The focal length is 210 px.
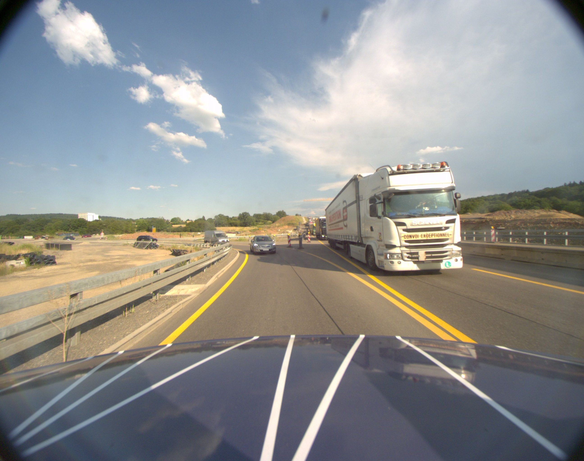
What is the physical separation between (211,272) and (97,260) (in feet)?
79.5

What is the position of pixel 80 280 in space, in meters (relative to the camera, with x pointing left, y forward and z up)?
(12.14, 11.71, -2.74)

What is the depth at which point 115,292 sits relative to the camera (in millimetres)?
3685

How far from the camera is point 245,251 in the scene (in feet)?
64.4

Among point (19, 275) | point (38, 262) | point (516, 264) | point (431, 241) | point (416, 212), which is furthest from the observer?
point (38, 262)

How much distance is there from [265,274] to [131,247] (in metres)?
41.3

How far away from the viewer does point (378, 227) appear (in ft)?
22.6

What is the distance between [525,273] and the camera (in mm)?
6872

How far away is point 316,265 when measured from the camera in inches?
396

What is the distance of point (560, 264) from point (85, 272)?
26.4 meters

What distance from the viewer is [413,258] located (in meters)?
6.50

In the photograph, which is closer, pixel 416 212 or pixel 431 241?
pixel 431 241

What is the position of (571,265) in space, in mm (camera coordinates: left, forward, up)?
(-9080, 6703, -1084)

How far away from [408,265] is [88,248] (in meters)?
49.3

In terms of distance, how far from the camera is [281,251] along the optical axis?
60.0 ft

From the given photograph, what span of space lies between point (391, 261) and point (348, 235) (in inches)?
173

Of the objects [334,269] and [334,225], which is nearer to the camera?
[334,269]

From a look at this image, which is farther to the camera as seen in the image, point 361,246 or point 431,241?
point 361,246

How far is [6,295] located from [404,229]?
54.8 feet

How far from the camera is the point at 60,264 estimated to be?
71.0 feet

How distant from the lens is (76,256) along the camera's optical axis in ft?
89.5

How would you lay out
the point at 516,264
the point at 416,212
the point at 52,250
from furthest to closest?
the point at 52,250
the point at 516,264
the point at 416,212

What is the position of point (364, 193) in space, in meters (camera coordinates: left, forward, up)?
(-2.89, 8.33, 1.58)
